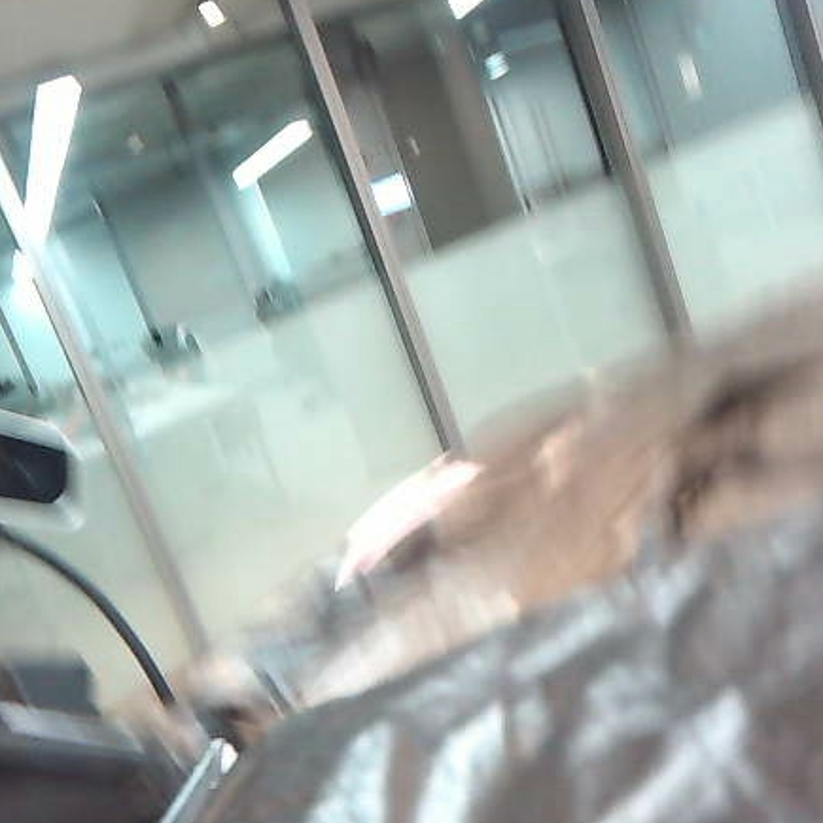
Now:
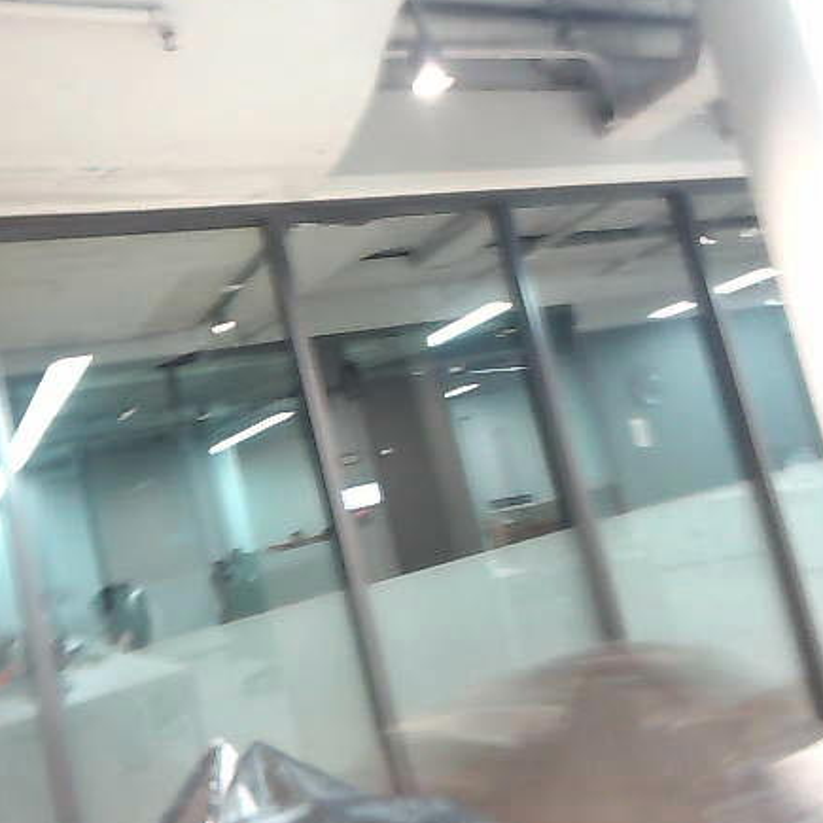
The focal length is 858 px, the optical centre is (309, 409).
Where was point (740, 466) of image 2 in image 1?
[804, 85]
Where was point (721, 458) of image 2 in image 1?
[783, 79]
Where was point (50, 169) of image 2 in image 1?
out of view
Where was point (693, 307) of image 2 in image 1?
out of view
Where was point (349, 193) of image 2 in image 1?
out of view
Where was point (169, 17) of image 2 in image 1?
out of view
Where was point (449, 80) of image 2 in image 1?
out of view
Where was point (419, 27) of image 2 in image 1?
out of view
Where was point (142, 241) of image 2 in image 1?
out of view
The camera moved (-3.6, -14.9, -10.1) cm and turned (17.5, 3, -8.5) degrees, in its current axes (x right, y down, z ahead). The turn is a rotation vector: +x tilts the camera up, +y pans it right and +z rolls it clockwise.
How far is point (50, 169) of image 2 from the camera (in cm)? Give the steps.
In image 1: out of view, so can't triangulate
Estimated depth ≈ 243.2 cm
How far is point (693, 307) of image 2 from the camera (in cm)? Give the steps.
In image 1: out of view, so can't triangulate
Estimated depth ≈ 406.3 cm
